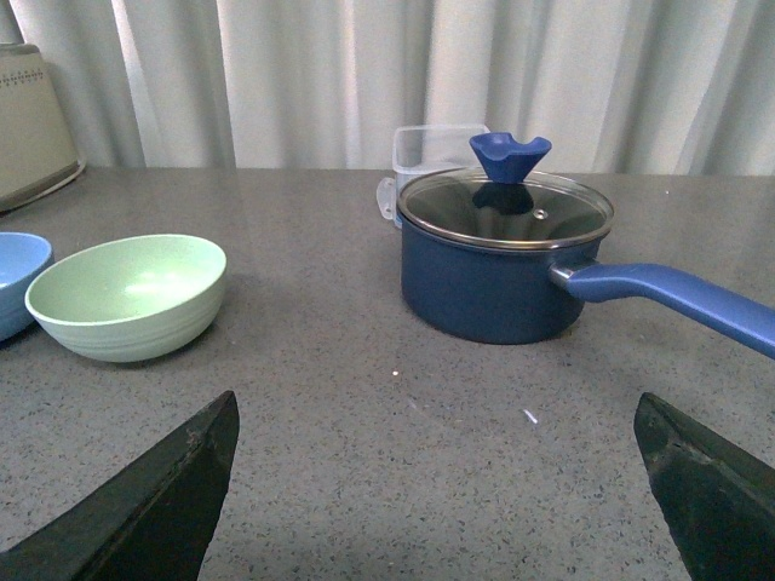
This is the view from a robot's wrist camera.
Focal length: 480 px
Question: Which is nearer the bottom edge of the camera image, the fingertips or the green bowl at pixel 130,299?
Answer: The fingertips

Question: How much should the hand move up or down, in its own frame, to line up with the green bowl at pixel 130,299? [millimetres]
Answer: 137 mm down

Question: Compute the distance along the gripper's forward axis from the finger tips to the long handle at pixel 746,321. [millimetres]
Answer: Approximately 123 mm

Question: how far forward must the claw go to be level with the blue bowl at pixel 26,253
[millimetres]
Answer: Approximately 292 mm

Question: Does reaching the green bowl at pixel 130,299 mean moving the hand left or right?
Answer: Left

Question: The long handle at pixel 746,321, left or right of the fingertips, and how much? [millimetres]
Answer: 169 mm right

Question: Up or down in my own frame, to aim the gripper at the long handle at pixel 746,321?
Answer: Down

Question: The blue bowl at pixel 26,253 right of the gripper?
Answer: No

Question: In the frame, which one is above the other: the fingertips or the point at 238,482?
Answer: The fingertips

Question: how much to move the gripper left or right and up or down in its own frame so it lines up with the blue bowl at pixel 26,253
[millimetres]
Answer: 317 mm left and 102 mm down

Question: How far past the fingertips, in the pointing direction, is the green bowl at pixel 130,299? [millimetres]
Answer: Approximately 275 mm

